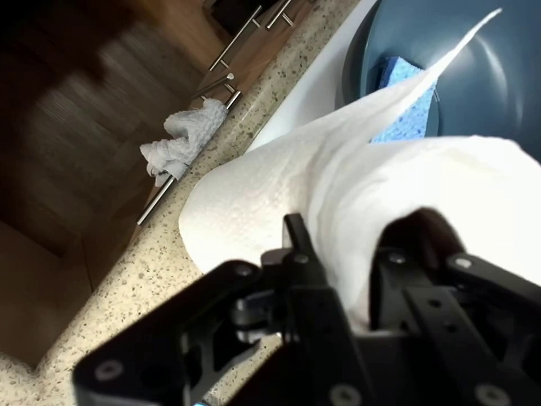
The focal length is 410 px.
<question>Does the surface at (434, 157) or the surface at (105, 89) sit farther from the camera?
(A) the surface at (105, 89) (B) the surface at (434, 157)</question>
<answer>(A) the surface at (105, 89)</answer>
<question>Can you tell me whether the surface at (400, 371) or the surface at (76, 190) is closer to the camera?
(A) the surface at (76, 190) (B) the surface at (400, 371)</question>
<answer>(B) the surface at (400, 371)</answer>
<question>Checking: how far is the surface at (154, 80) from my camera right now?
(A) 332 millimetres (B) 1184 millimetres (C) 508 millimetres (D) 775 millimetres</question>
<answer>(B) 1184 millimetres</answer>
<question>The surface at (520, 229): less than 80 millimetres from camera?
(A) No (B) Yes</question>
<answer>(A) No</answer>
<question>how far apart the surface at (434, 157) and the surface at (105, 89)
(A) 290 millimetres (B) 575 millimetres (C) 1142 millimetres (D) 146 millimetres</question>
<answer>(C) 1142 millimetres</answer>
